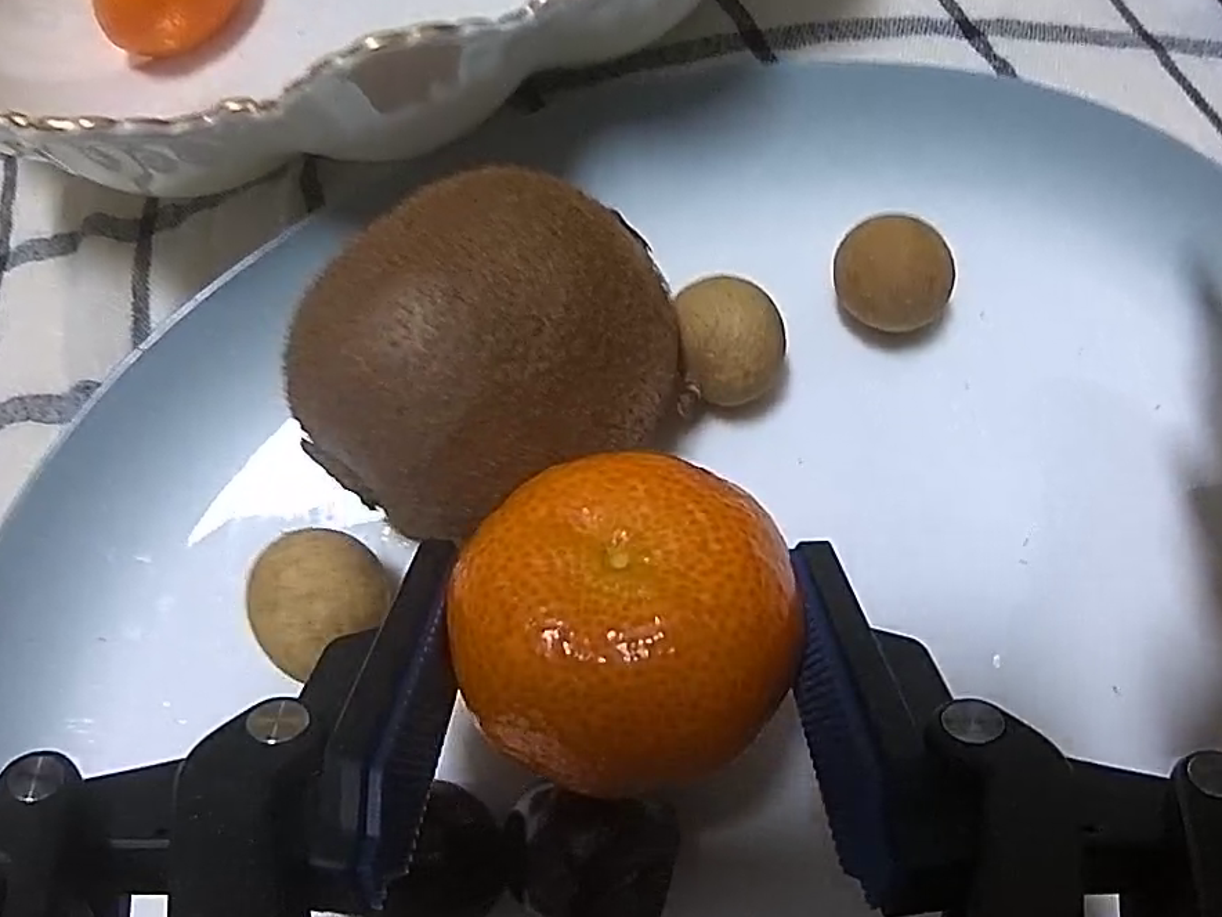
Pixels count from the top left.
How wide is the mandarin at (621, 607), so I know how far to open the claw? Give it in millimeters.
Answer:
~43 mm
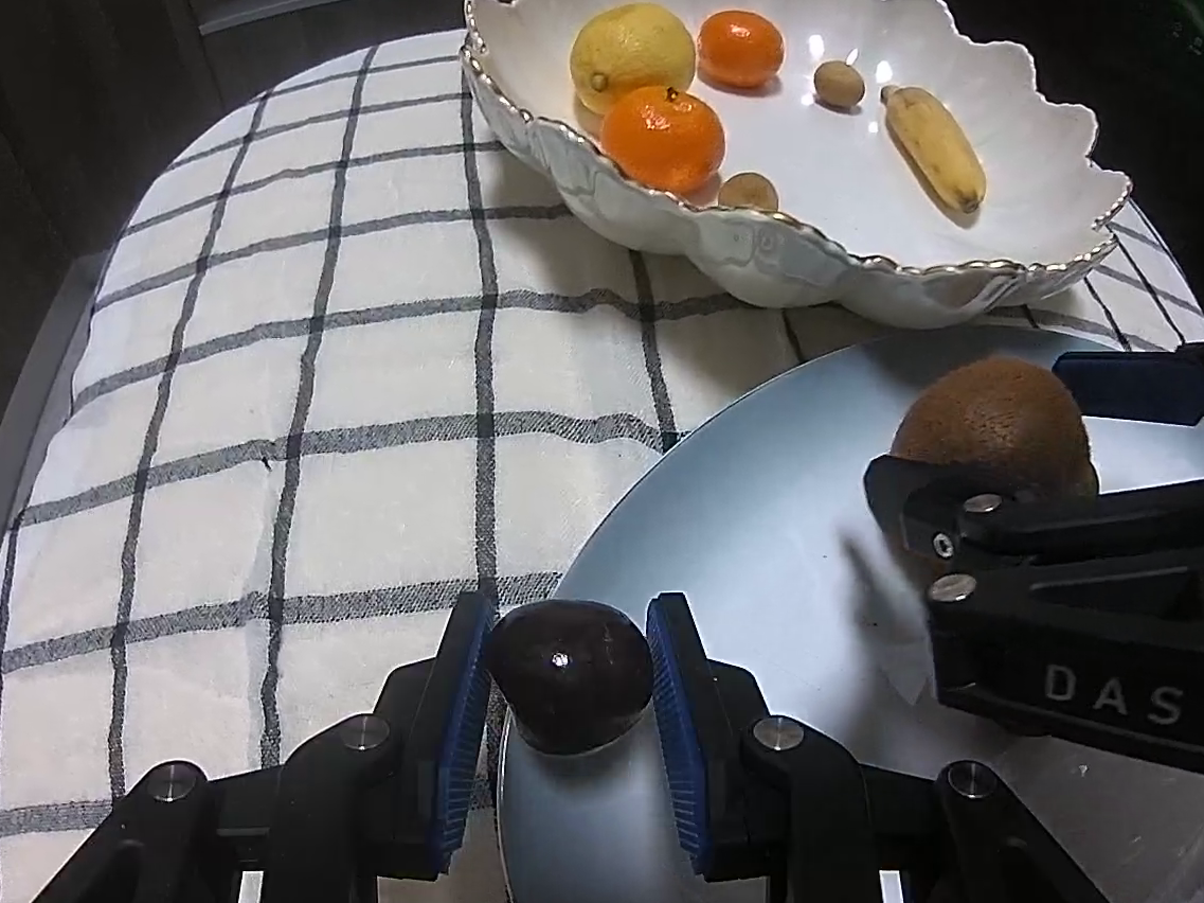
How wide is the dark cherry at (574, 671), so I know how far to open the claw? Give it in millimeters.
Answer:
~25 mm
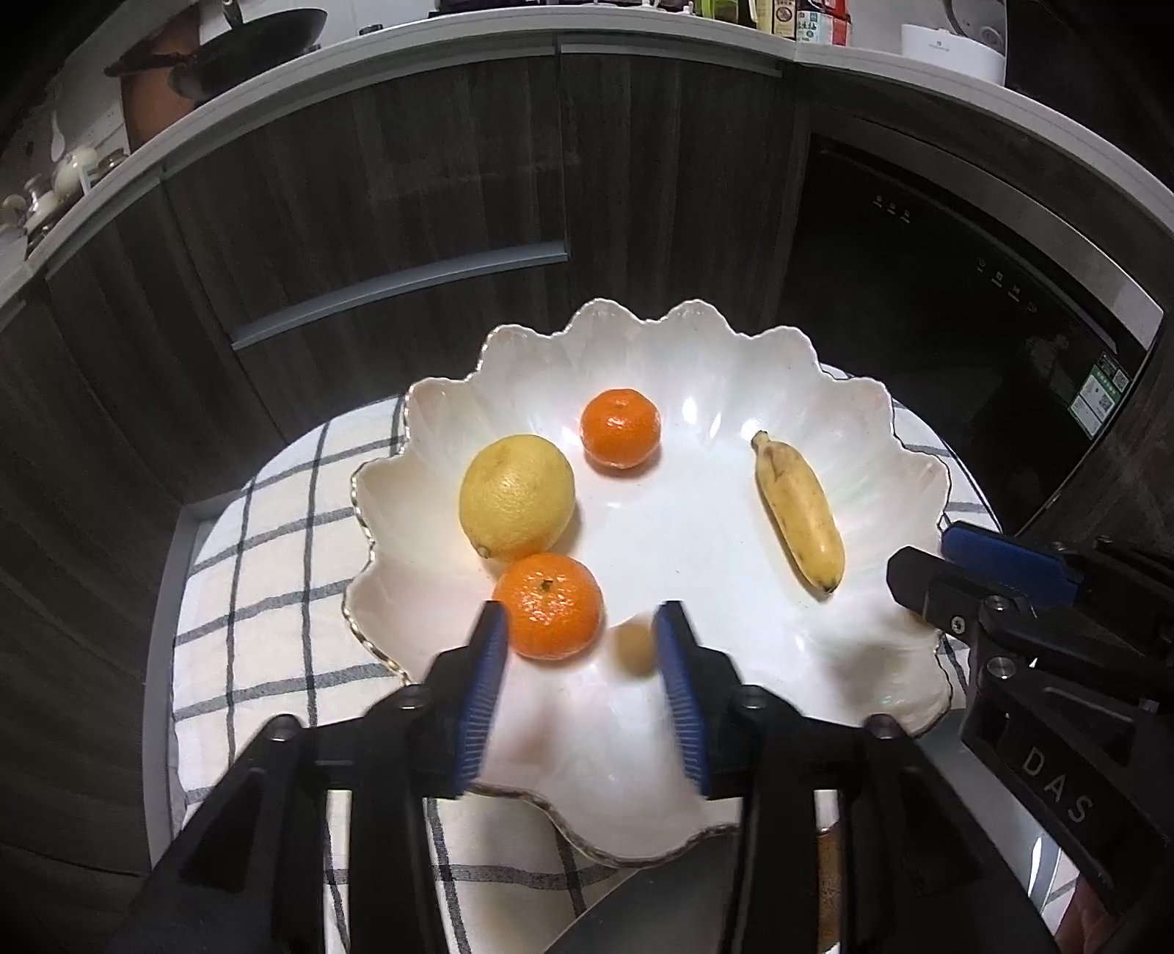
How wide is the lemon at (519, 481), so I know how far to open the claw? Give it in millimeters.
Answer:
~53 mm
